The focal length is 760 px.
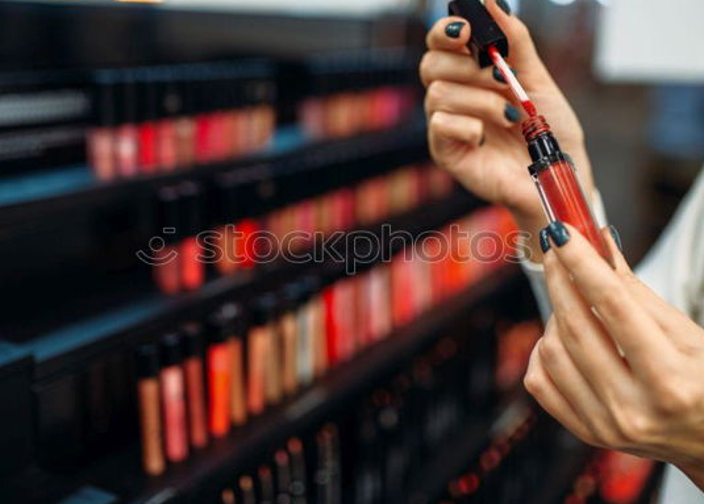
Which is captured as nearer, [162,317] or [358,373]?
[162,317]

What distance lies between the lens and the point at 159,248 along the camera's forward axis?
3.05 feet

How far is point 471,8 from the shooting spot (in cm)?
56

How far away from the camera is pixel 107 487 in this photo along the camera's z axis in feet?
2.61

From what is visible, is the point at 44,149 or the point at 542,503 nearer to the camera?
the point at 44,149

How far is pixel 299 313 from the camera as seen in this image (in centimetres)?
106

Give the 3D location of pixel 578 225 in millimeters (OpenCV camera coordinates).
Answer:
(138, -16, 465)

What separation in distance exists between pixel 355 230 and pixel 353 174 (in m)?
0.09

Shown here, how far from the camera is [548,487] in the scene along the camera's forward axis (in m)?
1.73

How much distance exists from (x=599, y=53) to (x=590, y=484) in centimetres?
114

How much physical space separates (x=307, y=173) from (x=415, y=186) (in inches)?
15.2

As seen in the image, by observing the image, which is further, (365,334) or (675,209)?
(675,209)

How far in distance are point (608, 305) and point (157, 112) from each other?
63cm

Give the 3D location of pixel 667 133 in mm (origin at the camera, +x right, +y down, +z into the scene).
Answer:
(908, -341, 2208)

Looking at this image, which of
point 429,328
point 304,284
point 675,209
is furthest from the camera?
point 675,209

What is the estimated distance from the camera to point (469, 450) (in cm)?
149

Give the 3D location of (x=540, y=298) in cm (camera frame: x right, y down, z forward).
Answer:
(17, 4, 68)

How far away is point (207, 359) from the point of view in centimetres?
91

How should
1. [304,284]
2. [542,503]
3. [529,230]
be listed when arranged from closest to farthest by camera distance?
[529,230] → [304,284] → [542,503]

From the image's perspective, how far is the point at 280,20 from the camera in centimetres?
129

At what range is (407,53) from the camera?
1547 millimetres

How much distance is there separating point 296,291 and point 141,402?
0.97 ft

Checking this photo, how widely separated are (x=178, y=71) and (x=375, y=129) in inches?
20.0
